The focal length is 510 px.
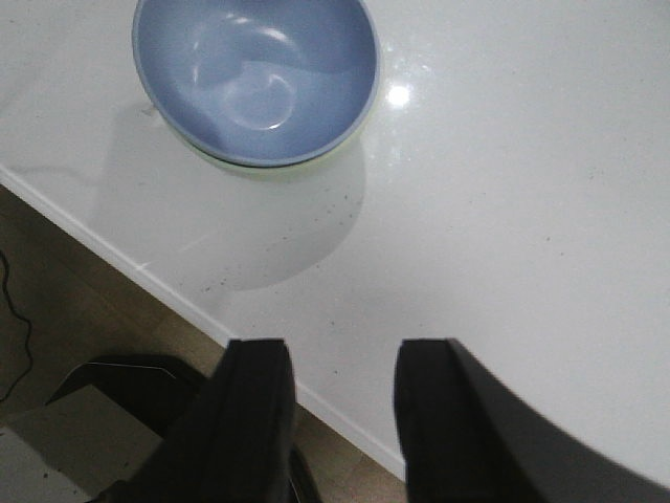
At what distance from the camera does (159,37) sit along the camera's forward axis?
0.294 m

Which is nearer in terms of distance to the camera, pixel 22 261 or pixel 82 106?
pixel 82 106

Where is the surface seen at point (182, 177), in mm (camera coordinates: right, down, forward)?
(-99, -41, 345)

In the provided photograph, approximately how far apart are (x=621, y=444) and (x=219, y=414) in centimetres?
28.9

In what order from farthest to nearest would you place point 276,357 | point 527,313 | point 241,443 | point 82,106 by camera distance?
point 82,106
point 527,313
point 276,357
point 241,443

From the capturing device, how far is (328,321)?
1.039ft

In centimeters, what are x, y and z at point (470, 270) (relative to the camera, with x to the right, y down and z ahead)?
(8.8, 2.0, 32.5)

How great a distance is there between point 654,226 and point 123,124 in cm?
35.8

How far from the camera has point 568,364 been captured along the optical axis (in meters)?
0.308

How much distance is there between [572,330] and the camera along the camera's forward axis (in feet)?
1.030

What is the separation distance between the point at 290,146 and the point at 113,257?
0.437ft

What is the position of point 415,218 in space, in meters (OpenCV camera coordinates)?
(0.054, -0.014, 0.336)

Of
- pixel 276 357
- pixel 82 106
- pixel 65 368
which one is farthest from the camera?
pixel 65 368

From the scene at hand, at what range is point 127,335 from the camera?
3.419ft

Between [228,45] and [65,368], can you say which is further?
[65,368]

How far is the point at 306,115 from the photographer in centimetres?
34.8

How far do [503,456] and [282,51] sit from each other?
0.330 meters

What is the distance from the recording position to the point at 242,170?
288 mm

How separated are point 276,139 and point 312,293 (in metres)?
0.107

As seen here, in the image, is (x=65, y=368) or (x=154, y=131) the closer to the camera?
(x=154, y=131)

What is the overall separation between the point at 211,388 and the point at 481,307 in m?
0.250

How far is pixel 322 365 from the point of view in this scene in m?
0.309

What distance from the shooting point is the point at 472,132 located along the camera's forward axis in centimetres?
35.3
